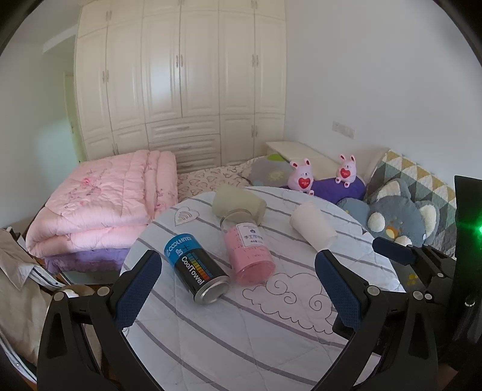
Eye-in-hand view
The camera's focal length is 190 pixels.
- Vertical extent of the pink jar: 0.06 metres
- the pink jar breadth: 0.06 metres
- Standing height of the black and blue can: 0.06 metres
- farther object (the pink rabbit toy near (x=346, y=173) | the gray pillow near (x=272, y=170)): the gray pillow
